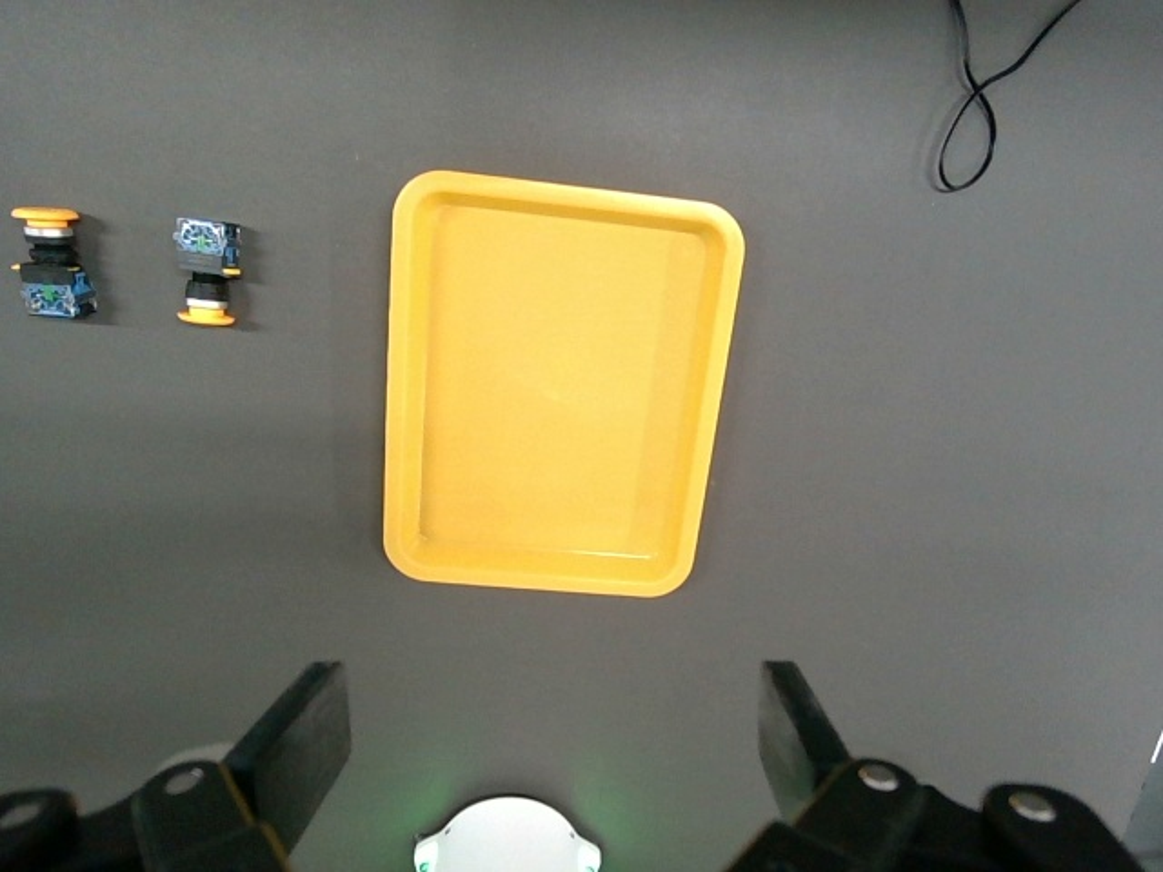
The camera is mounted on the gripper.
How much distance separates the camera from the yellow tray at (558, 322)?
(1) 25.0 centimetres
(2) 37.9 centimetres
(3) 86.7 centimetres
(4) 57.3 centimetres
(4) 57.3 centimetres
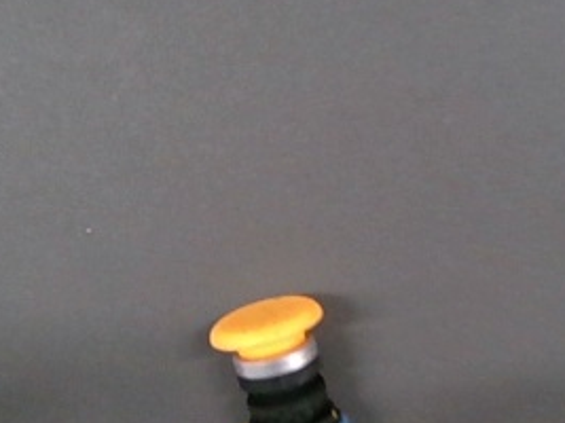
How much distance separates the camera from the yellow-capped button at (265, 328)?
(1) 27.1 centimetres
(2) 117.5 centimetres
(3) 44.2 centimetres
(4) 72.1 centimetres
(1) 27.1 centimetres
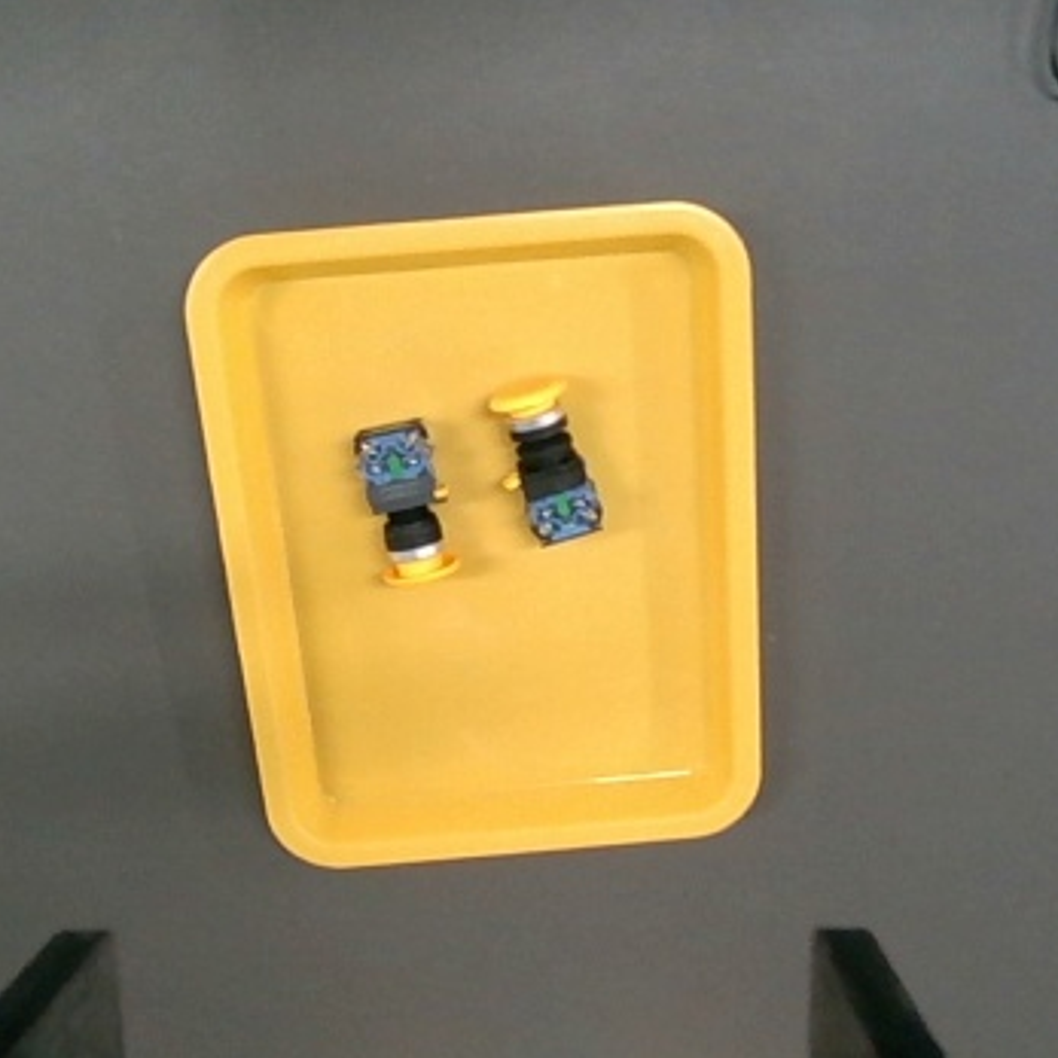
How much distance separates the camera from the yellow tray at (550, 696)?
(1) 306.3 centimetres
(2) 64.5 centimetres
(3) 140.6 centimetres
(2) 64.5 centimetres
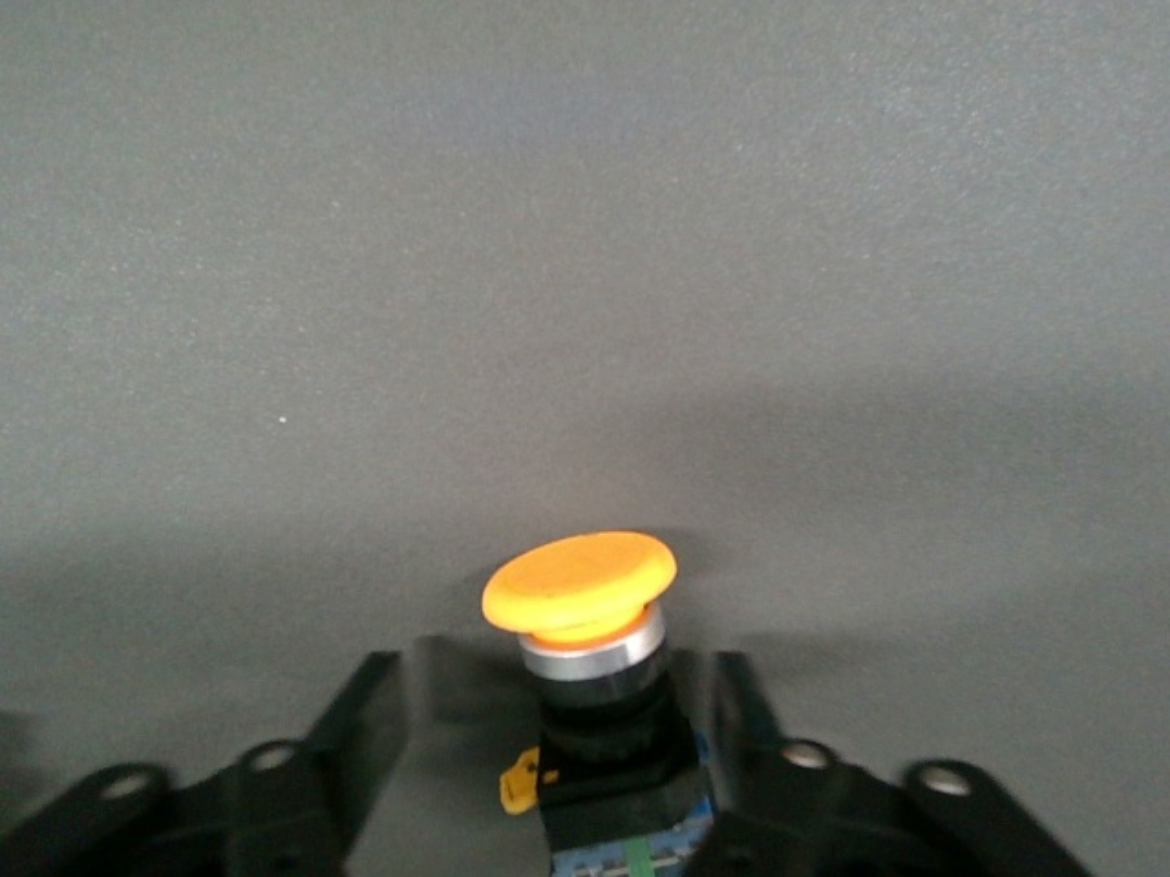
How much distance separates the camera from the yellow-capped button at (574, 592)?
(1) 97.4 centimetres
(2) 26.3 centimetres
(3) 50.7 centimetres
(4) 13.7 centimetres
(4) 13.7 centimetres
